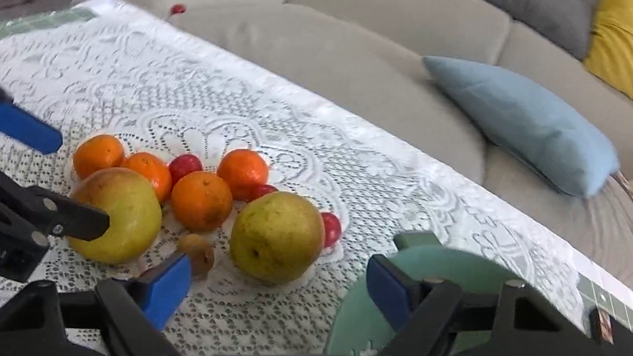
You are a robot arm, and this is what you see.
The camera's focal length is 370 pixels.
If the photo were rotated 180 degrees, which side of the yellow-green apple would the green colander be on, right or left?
left

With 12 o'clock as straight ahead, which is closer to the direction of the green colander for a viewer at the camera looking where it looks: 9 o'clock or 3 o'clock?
3 o'clock

